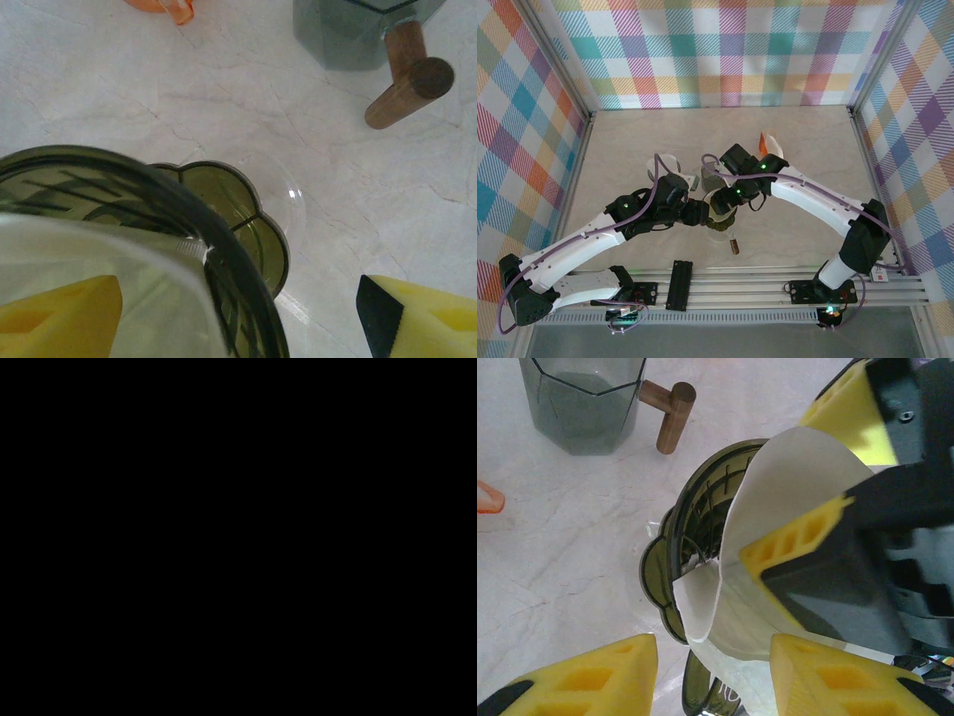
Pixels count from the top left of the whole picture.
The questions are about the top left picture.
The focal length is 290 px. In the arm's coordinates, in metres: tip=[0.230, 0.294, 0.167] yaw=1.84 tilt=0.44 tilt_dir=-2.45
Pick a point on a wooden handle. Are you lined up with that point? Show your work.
Wooden handle: at (406, 85)
Spot straight below the gripper: (254, 256)
Error right in the picture ≈ 0.068 m
Error up in the picture ≈ 0.075 m
Picture right, in the arm's axes = (cos(yaw), sin(yaw)) = (cos(1.84), sin(1.84)) = (-0.266, 0.964)
Picture up, in the arm's axes = (-sin(yaw), cos(yaw)) = (-0.964, -0.266)
Move = error right × picture right + error up × picture up = 0.068 × (-0.266, 0.964) + 0.075 × (-0.964, -0.266) = (-0.090, 0.046) m
Target = tip + move = (0.230, 0.294) + (-0.090, 0.046) = (0.140, 0.340) m
Length of the move = √((-0.090)² + 0.046²) = 0.101 m
Lined up (within 0.02 m)? 0.101 ≥ 0.02, so no
